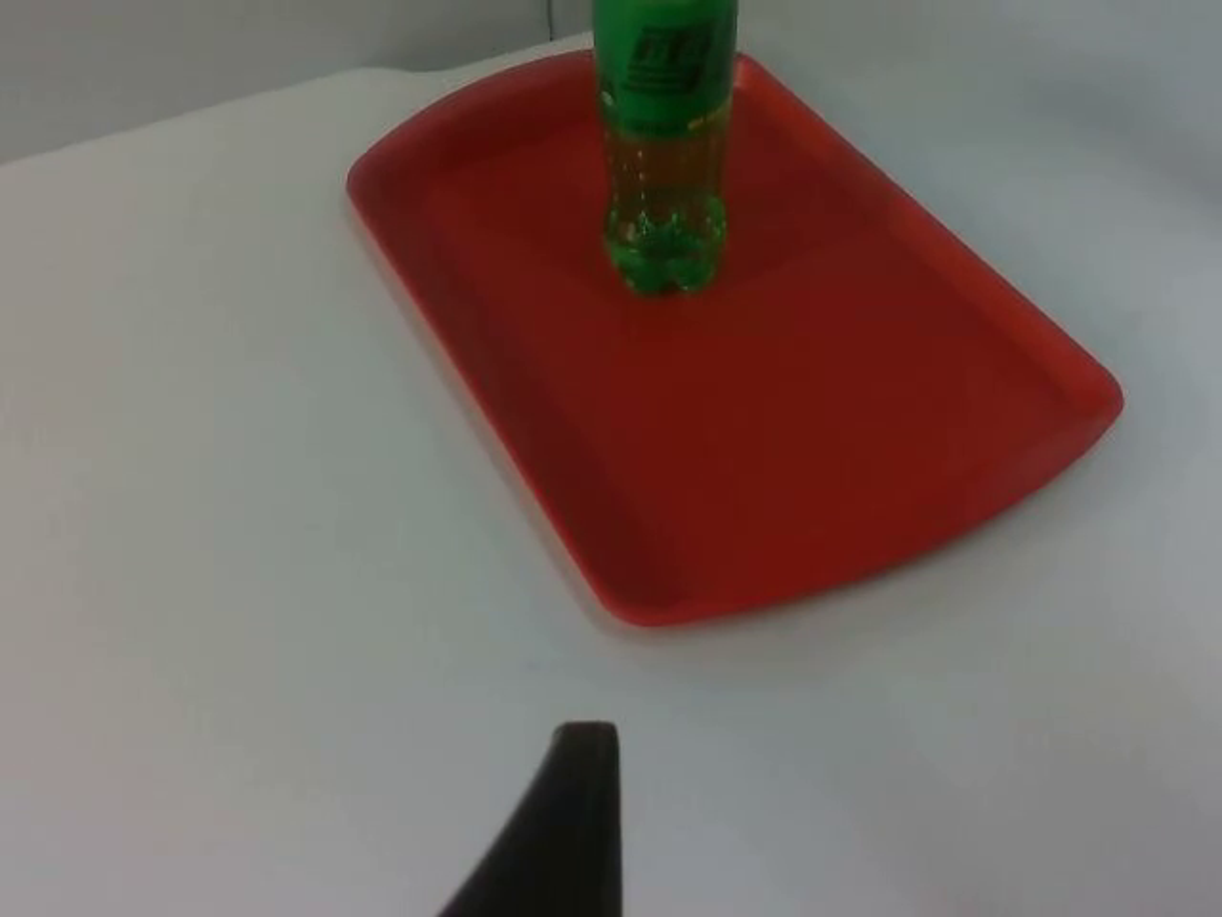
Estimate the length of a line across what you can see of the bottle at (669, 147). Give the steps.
Real size ≈ 5.4 cm
Edges: (606, 147), (724, 147)
Apparent size = 724 - 606 = 118 px
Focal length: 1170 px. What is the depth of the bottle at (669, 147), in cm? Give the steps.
Depth = focal length × real size / apparent size = 1170 × 5.4 / 118 = 53.5 cm
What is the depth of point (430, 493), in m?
0.508
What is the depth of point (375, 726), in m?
0.436
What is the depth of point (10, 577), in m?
0.485
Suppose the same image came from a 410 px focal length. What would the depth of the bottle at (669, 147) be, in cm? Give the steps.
Depth = focal length × real size / apparent size = 410 × 5.4 / 118 = 18.8 cm
